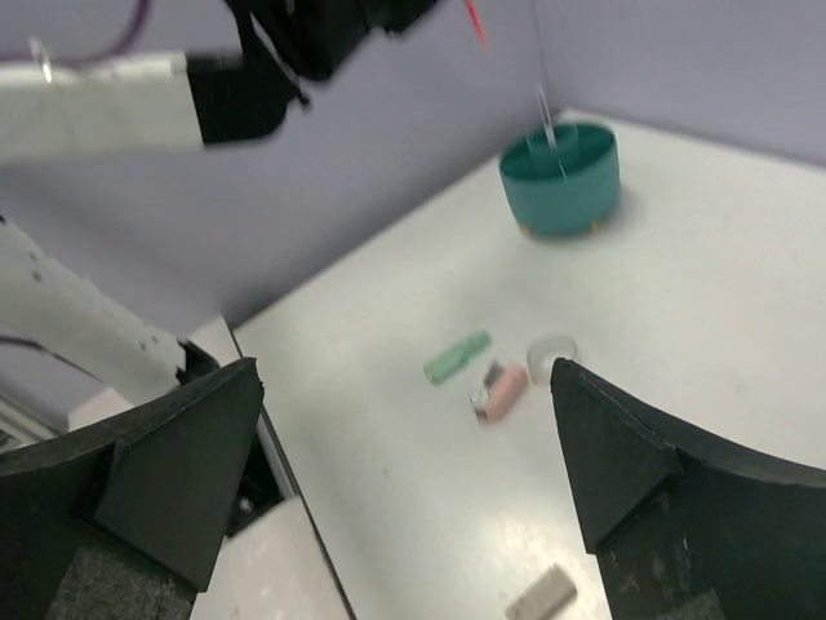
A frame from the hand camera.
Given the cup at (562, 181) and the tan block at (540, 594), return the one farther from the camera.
The cup.
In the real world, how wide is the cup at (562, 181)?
14.0 centimeters.
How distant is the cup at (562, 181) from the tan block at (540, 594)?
42.9 centimeters.
